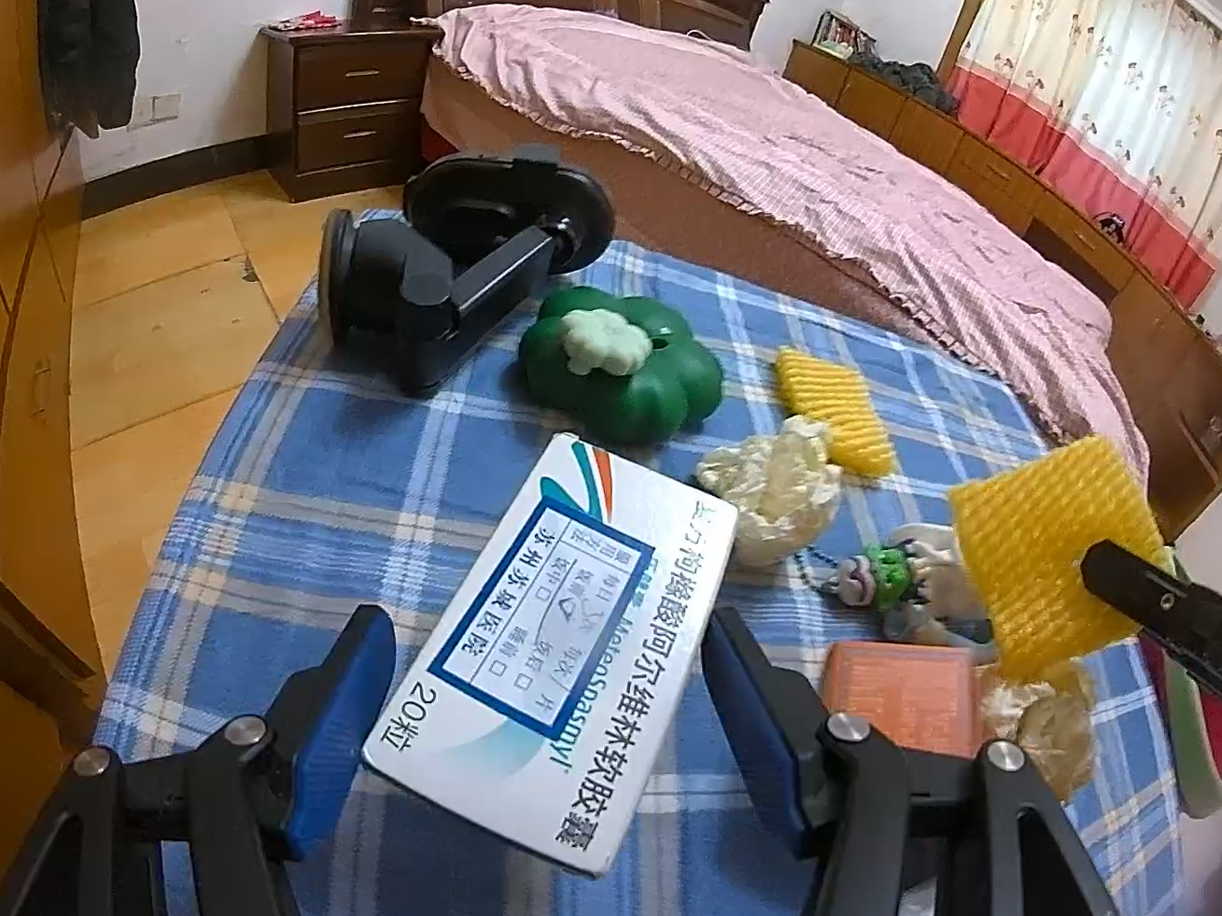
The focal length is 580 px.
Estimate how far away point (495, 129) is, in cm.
122.4
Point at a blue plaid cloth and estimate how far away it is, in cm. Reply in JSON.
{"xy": [334, 492], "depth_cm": 19.7}
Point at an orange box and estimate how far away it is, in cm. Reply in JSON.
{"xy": [915, 695], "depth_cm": 12.8}
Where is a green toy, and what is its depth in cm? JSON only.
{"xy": [671, 391], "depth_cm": 23.6}
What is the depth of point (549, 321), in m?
0.240
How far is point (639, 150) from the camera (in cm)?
95.7
